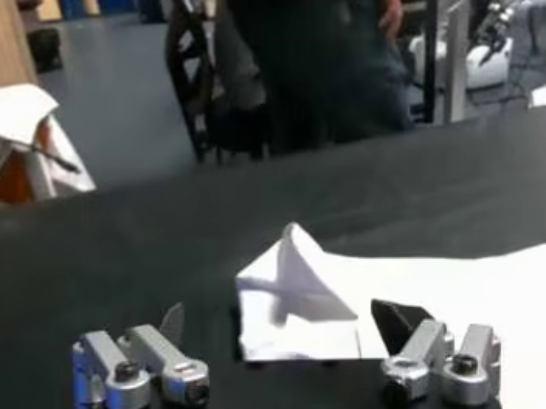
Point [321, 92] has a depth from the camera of 45.6 inches.
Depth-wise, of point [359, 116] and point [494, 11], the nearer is point [359, 116].
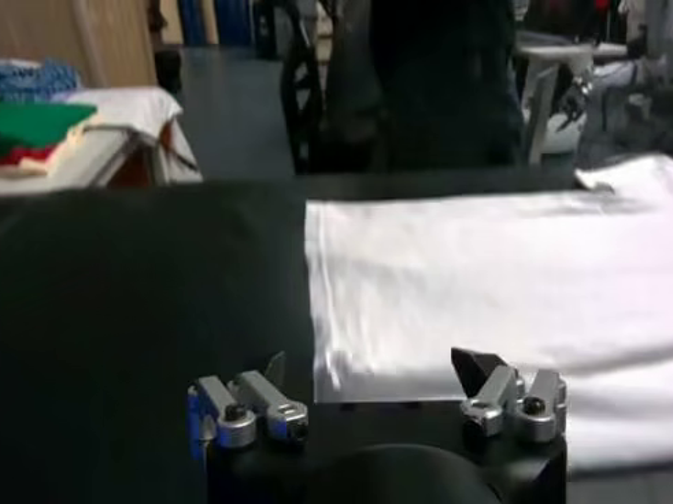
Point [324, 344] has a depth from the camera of 12.9 inches.
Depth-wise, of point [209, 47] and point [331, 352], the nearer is point [331, 352].
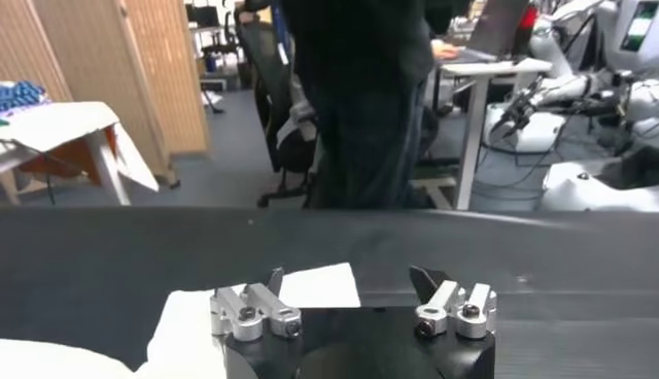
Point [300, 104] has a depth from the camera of 57.4 inches.
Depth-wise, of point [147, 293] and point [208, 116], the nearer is point [147, 293].
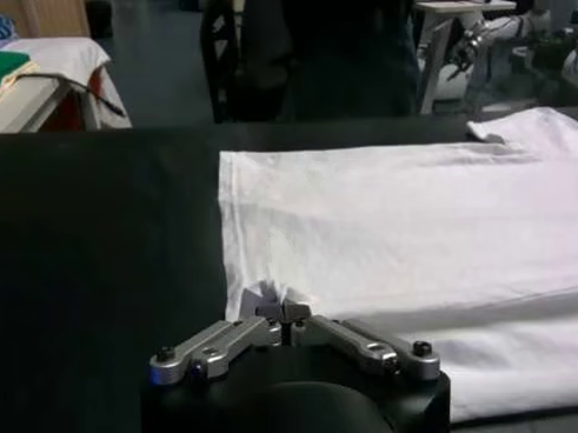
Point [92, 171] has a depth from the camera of 16.9 inches.
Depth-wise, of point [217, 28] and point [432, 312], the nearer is point [432, 312].
